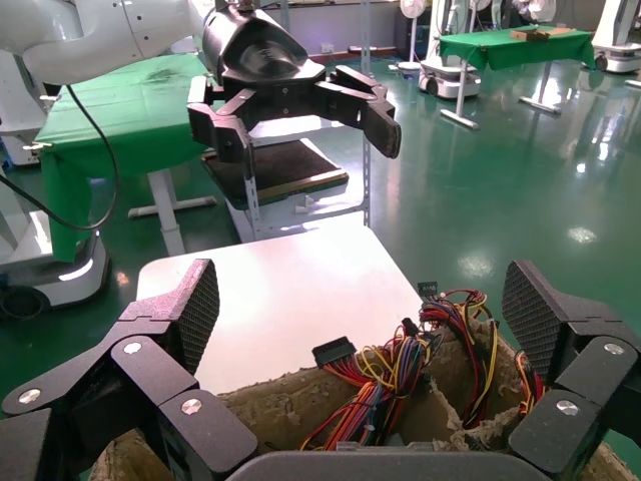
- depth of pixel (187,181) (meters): 3.01
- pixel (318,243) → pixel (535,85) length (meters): 4.49
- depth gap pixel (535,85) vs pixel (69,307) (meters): 2.62
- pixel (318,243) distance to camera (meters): 1.11
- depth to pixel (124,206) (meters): 2.77
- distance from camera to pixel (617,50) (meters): 4.79
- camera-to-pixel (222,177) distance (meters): 1.99
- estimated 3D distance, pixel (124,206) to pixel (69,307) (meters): 0.95
